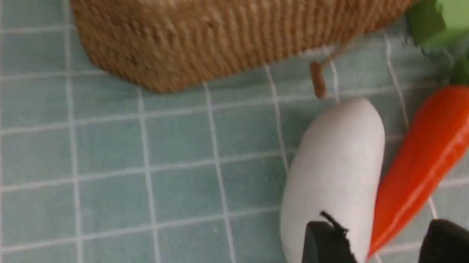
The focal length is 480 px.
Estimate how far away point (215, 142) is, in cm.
33.1
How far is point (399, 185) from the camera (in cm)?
31.1
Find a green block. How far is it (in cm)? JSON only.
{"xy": [444, 17], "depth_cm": 33.9}
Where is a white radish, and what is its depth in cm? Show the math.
Location: (336, 168)
Opposite edges: (287, 180), (376, 194)
Size in pixels = √((376 − 287)² + (194 − 180)²) = 90 px
Physical size ≈ 5.2 cm
Depth = focal length × physical size / size in pixels = 480 × 5.2 / 90 = 27.7 cm
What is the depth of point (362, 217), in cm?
27.6
